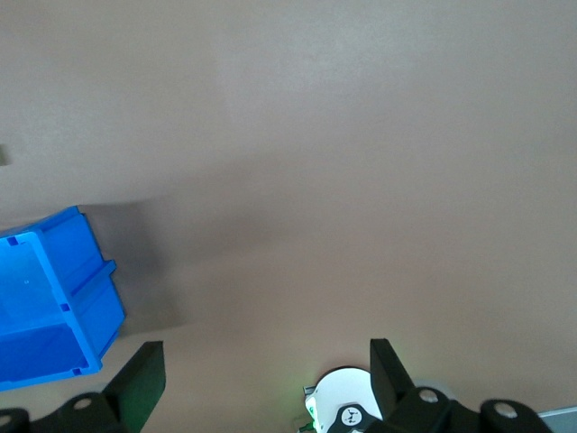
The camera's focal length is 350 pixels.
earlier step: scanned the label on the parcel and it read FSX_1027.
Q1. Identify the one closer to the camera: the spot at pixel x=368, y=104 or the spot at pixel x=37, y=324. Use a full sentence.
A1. In this photo, of the spot at pixel x=368, y=104 and the spot at pixel x=37, y=324, the one closer to the camera is the spot at pixel x=368, y=104.

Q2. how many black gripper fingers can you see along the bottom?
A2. there are two black gripper fingers.

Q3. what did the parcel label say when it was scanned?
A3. it read FSX_1027

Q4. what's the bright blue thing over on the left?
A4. it's a plastic bin.

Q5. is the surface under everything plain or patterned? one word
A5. plain

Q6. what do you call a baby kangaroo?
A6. a joey

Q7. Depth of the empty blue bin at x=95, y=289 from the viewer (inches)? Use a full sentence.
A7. The camera depth at the empty blue bin at x=95, y=289 is 23.7in.

